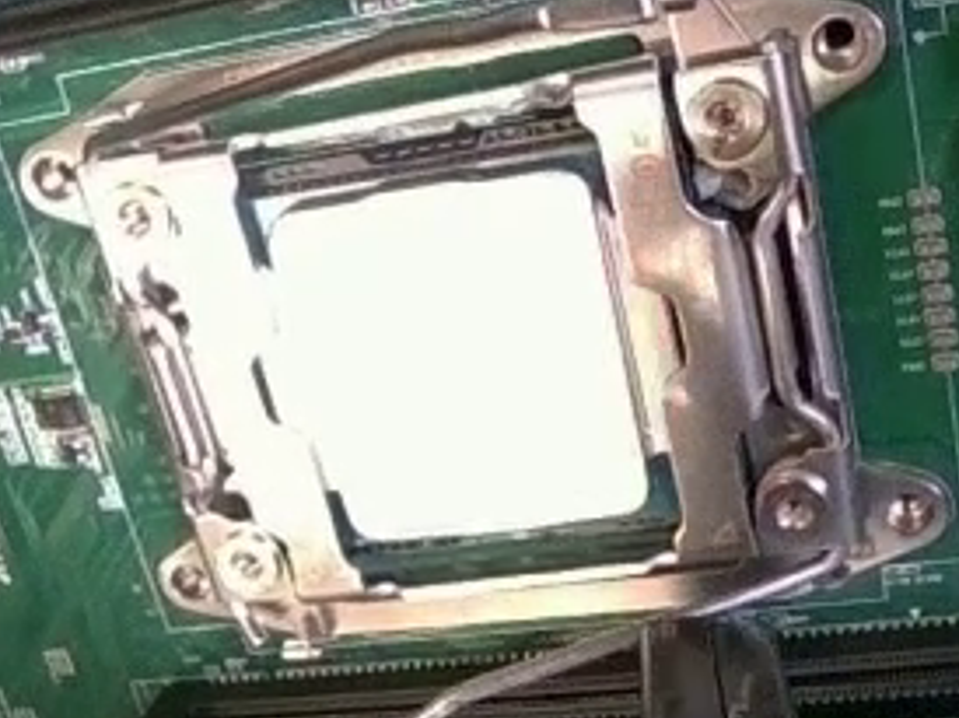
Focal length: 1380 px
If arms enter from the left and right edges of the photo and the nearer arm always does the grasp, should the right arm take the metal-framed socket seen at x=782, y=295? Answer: yes
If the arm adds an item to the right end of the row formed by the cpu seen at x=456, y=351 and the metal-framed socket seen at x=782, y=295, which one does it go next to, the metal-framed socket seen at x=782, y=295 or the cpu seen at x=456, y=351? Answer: the metal-framed socket
